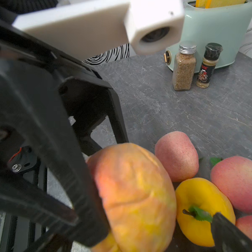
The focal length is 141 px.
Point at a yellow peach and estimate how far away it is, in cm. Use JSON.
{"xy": [201, 202], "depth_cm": 17.6}
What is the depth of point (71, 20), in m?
0.078
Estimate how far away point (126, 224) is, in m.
0.065
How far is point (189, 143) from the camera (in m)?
0.230
